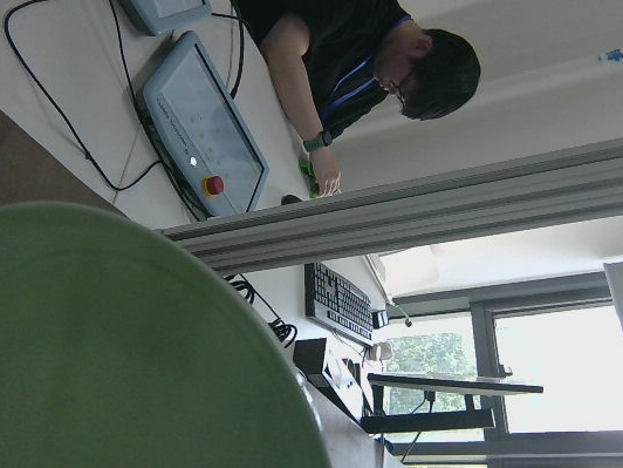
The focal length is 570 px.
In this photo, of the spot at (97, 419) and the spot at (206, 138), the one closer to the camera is the spot at (97, 419).
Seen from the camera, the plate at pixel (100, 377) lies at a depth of 18.8 centimetres.
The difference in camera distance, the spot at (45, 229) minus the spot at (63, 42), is -54.6 centimetres.
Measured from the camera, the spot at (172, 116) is 88.1 centimetres away.
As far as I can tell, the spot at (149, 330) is 18.6 centimetres from the camera.
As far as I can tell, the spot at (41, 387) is 19.1 centimetres from the camera.
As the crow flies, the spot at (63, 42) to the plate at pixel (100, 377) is 65.8 centimetres.
